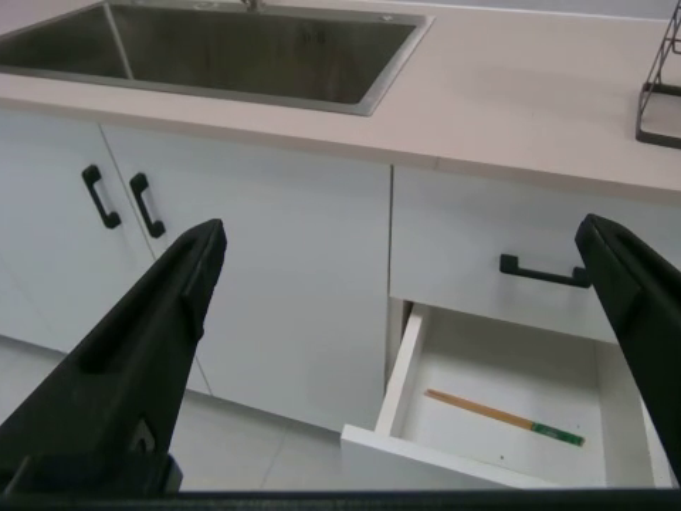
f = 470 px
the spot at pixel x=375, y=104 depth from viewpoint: 57cm
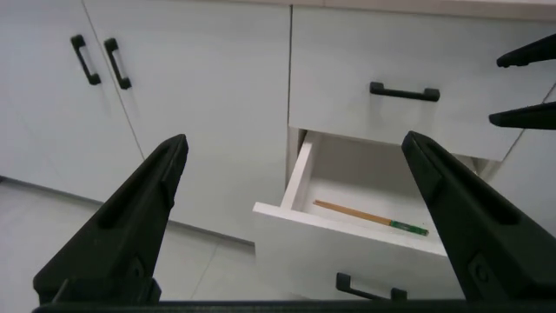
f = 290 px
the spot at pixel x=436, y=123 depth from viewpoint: 47cm
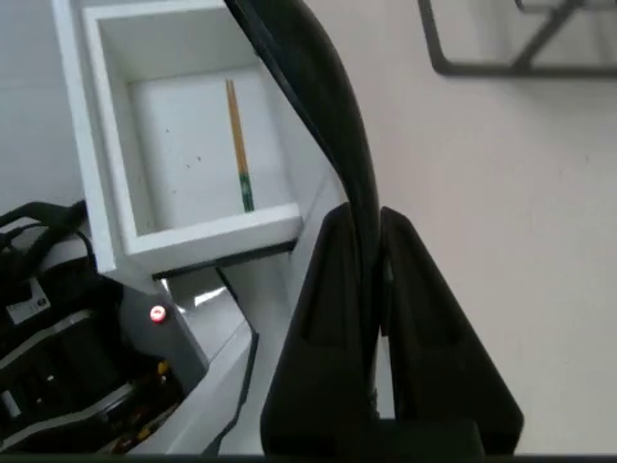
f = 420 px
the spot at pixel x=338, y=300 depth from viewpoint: 9cm
